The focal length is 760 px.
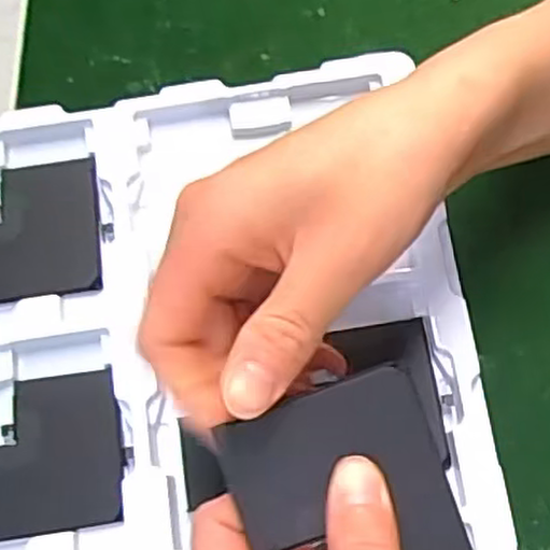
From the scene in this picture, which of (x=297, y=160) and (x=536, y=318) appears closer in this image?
(x=297, y=160)

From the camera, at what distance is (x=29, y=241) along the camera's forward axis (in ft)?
1.152

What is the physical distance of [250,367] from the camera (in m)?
0.214

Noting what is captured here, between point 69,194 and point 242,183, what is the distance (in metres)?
0.160

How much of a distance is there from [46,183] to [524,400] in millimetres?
236

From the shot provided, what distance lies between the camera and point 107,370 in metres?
0.324

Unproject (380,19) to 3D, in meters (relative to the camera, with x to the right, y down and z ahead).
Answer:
(0.054, -0.128, 0.395)

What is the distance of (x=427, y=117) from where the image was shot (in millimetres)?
235

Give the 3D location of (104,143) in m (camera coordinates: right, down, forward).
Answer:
(-0.078, -0.059, 0.364)

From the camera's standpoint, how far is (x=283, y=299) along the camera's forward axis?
0.727 feet

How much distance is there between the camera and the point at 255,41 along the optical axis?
1.313ft

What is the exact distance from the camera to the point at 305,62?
0.393 m

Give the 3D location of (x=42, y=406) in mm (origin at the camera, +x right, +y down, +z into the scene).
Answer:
(-97, 55, 322)

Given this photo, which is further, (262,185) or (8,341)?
(8,341)

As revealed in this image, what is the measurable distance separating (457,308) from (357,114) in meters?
0.111

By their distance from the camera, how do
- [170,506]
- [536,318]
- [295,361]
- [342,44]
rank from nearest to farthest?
[295,361] < [170,506] < [536,318] < [342,44]

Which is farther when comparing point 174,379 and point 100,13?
point 100,13

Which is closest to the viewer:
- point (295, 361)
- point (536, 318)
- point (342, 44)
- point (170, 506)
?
point (295, 361)

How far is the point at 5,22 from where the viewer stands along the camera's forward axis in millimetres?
427

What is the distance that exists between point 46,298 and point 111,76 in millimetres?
128

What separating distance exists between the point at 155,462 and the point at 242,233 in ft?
0.413

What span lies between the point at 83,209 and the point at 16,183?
1.38 inches

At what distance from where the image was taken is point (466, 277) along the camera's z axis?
13.43 inches
